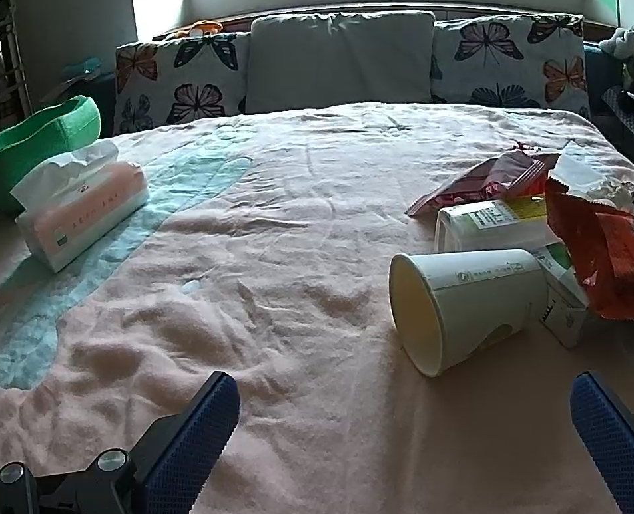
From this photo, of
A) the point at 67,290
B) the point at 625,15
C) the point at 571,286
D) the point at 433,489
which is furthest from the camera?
the point at 625,15

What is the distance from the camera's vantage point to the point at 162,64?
1.179 m

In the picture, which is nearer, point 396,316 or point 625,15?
point 396,316

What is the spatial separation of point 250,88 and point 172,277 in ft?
3.456

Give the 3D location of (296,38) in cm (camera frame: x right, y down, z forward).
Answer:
(-9.0, -67.8, 115.2)

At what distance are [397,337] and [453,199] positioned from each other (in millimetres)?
140

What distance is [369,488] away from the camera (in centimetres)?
18.2

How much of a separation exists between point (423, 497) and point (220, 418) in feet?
0.417

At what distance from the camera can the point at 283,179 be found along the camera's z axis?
461 millimetres

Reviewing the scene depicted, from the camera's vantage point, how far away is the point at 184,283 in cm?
33.8

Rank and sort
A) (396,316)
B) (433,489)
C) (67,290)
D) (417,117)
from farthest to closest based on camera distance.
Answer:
(417,117) → (67,290) → (396,316) → (433,489)

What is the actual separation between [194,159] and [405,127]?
303 millimetres

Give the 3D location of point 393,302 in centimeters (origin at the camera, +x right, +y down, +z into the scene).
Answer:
(4.9, 3.0, 26.3)

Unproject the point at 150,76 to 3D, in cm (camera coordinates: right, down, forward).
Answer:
(-58.3, -58.7, 119.7)

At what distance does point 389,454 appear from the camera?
0.196 meters

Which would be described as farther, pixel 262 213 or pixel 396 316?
pixel 262 213

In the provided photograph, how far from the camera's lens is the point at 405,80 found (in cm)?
114.0

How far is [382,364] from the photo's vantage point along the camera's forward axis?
0.244 m

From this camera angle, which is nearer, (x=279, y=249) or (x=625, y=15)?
(x=279, y=249)

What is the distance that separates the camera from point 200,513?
17.9 centimetres

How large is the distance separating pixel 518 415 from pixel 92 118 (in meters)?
0.648

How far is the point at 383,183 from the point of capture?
42.4cm

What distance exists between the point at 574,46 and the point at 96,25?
182.7 centimetres
